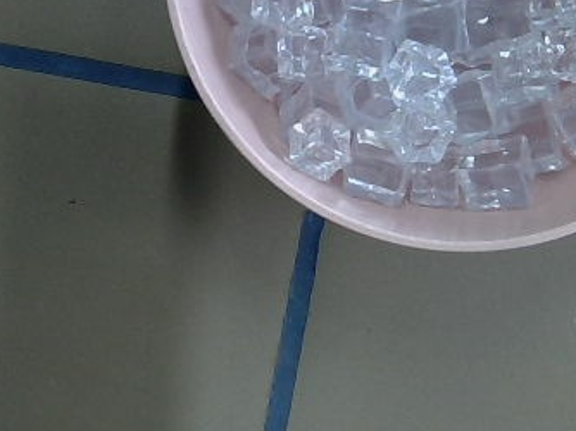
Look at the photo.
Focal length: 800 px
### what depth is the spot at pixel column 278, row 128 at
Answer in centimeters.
Estimated at 31.1 centimetres.

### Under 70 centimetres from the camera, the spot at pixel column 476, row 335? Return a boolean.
true

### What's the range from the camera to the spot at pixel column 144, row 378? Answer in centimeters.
36.9 centimetres, roughly.

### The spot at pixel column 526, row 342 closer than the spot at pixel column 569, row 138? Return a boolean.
false

